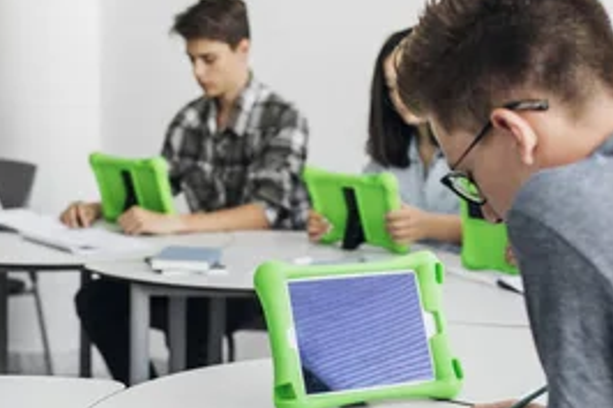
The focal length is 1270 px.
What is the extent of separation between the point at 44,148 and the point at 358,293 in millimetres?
3212

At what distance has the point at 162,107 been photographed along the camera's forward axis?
491cm

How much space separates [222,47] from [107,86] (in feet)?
4.40

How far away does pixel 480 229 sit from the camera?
120 inches

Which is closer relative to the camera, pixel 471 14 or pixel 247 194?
pixel 471 14

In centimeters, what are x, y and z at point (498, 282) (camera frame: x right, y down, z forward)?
(44, 18, 289)

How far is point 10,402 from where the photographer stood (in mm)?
1922

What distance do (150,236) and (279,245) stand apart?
38 cm

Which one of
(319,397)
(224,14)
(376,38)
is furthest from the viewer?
(376,38)

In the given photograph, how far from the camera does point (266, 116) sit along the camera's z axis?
12.7 feet

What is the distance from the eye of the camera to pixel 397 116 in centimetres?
355

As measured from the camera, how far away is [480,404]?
6.04 feet

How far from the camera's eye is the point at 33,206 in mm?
4941

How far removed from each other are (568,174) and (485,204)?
30 centimetres

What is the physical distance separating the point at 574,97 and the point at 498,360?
954mm

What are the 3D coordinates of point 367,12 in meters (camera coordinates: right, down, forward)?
(0.22, -0.68, 4.52)

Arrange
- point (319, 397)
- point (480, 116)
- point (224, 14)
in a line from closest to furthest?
point (480, 116), point (319, 397), point (224, 14)

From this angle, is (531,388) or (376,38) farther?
(376,38)

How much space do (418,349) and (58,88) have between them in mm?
3197

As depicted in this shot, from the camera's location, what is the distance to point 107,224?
3770 millimetres

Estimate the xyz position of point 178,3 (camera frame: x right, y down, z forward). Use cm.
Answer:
(-49, -76, 483)

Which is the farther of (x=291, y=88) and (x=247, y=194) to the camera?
(x=291, y=88)

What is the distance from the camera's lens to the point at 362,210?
10.8ft
